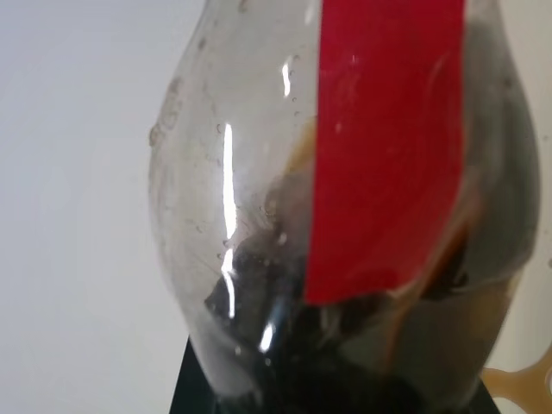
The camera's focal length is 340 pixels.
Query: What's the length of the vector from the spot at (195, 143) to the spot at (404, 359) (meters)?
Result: 0.159 m
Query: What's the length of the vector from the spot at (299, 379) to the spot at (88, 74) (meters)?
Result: 0.319 m
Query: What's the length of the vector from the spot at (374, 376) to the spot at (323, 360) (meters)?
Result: 0.012 m
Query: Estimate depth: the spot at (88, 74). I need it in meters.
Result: 0.292 m
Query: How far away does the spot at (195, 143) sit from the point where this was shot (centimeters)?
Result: 19.6 cm
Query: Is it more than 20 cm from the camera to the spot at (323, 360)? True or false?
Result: False
